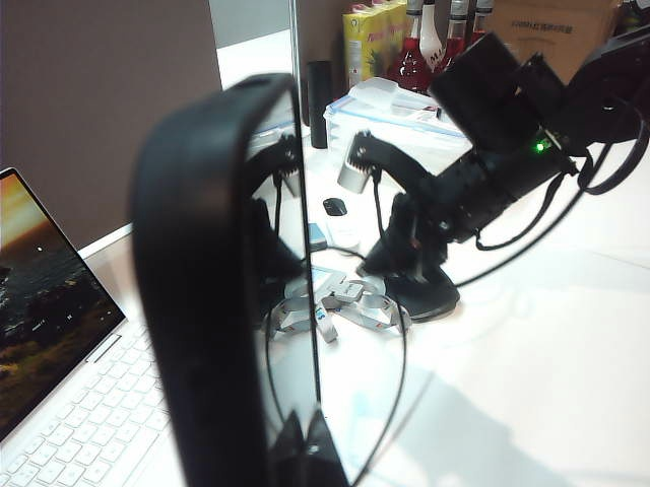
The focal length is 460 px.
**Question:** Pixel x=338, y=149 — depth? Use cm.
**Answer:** 82.6 centimeters

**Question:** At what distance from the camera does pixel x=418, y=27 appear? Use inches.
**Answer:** 35.0 inches

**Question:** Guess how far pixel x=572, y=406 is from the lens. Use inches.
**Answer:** 17.4 inches

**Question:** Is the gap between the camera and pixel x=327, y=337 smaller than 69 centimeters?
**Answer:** Yes

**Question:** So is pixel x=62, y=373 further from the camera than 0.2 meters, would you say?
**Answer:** Yes

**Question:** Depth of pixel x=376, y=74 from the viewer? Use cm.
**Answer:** 95.6 centimeters

